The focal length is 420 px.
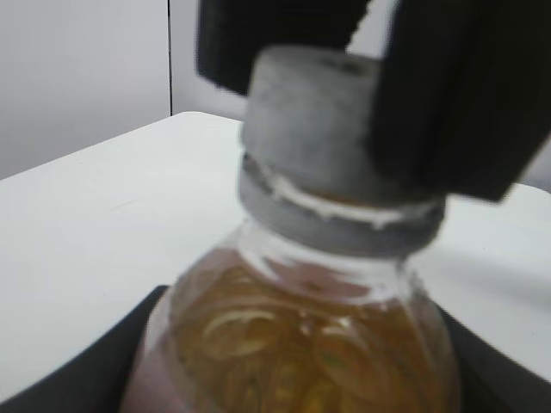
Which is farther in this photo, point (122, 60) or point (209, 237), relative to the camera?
point (122, 60)

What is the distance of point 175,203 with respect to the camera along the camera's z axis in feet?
1.246

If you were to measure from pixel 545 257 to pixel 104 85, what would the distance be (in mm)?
530

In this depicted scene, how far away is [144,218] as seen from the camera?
0.354 meters

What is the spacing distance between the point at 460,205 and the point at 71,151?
0.470 metres

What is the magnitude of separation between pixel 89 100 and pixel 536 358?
0.539m

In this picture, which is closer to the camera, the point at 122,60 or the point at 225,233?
the point at 225,233

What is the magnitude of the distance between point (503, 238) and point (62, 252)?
361mm

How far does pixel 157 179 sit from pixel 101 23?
0.245 meters

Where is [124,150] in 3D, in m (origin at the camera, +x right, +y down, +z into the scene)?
(-0.168, -0.047, 0.473)

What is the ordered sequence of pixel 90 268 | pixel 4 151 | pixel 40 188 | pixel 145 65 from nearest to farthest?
pixel 90 268 → pixel 40 188 → pixel 4 151 → pixel 145 65

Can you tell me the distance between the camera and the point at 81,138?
21.97 inches

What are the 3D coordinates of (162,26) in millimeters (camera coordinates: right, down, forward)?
(-161, -236, 605)

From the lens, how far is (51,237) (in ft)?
1.047

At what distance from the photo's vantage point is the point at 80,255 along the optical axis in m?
0.303

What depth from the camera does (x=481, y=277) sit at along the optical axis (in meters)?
0.325

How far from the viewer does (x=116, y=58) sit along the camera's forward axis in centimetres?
56.2

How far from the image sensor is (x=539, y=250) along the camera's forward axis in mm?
366

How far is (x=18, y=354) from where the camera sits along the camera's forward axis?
0.225 metres

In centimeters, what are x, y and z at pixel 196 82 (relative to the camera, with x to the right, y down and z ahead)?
(-11.8, -16.6, 63.8)

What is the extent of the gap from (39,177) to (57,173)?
1.6cm

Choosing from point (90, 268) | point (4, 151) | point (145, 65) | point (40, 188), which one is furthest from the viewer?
point (145, 65)

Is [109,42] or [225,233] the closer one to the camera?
[225,233]
